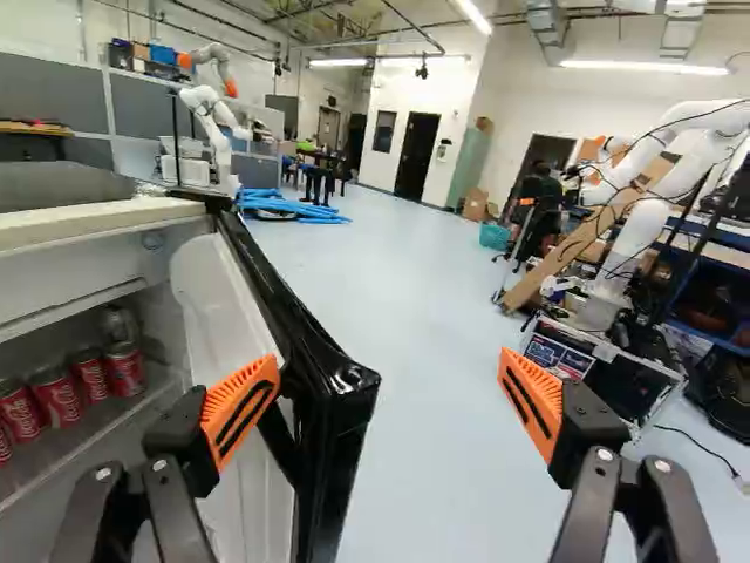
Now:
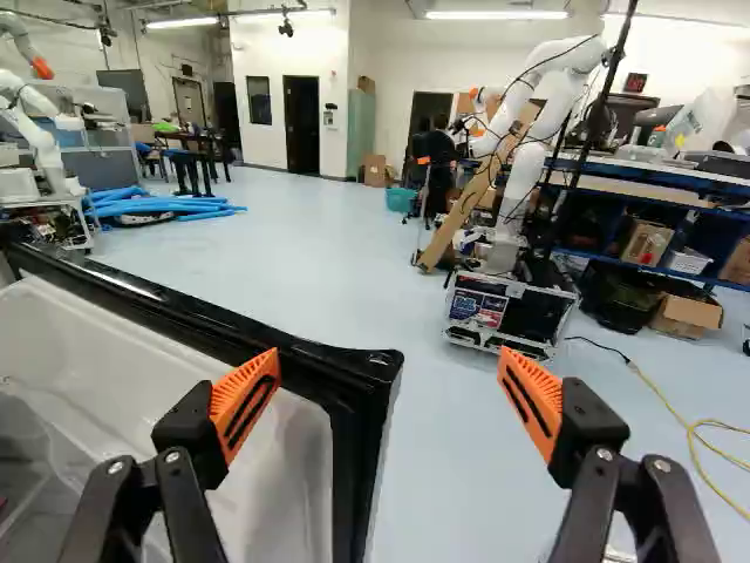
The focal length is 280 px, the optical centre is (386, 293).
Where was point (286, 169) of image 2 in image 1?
[392, 192]
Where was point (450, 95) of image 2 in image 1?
[573, 141]
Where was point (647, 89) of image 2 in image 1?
out of view
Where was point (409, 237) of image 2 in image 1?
[496, 275]
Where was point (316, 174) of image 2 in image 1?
[418, 200]
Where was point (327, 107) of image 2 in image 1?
[442, 142]
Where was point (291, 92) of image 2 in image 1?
[413, 126]
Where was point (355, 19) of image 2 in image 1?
[487, 65]
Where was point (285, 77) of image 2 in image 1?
[411, 113]
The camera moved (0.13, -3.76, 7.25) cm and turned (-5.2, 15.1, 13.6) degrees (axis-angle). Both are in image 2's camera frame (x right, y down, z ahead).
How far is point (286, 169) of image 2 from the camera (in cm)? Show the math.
Match in image 1: (392, 192)
Lens distortion: small
Corrected for the turn = (392, 192) rotated by (5.2, -15.1, -13.6) degrees = (287, 168)
Parallax in x = 287 - 286 = 1 px, too small to triangulate
Estimated depth ~ 686.7 cm
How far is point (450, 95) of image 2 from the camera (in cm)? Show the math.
Match in image 1: (573, 141)
Lens distortion: small
Corrected for the turn = (573, 141) rotated by (5.2, -15.1, -13.6) degrees = (449, 96)
Parallax in x = 449 - 450 = -1 px, too small to triangulate
Estimated depth ~ 566.4 cm
